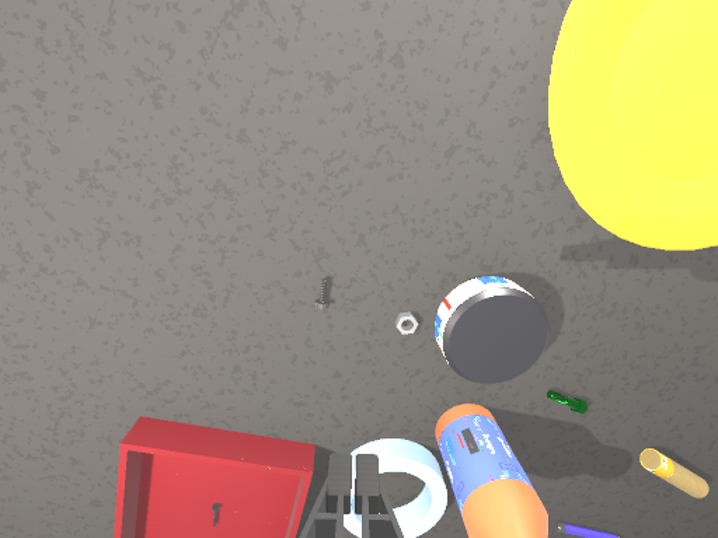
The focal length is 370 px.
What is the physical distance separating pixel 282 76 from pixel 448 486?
15.82 inches

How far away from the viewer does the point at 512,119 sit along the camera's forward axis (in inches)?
10.68

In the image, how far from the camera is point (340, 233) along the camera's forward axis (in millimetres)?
291

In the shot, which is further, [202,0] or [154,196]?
[154,196]

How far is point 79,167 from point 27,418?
0.770ft

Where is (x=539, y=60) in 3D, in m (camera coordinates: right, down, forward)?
(0.126, -0.146, 0.260)

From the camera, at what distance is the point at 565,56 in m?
0.244

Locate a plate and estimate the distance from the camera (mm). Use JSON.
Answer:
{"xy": [640, 118], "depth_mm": 271}

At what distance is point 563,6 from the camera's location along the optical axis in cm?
25.0

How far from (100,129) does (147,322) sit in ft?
0.492

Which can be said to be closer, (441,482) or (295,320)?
(295,320)

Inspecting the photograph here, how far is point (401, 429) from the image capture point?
353 millimetres

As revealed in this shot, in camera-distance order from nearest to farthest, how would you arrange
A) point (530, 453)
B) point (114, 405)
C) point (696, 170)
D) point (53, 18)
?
point (53, 18) → point (696, 170) → point (114, 405) → point (530, 453)

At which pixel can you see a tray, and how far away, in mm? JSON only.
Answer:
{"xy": [197, 486], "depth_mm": 359}

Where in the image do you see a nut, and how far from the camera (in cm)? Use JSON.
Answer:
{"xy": [410, 327], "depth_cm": 31.5}

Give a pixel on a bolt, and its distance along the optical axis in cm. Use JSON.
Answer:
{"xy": [323, 296], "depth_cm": 29.8}

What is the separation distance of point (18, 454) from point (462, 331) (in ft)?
1.360

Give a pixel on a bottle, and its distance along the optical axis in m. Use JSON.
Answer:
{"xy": [488, 477], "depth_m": 0.273}

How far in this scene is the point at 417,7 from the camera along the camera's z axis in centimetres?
24.6

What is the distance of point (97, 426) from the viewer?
336 mm

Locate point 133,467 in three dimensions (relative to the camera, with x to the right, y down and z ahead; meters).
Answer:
(-0.200, 0.176, 0.330)

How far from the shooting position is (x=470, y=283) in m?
0.298

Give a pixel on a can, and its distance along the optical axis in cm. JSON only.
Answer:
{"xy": [491, 329], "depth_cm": 28.5}
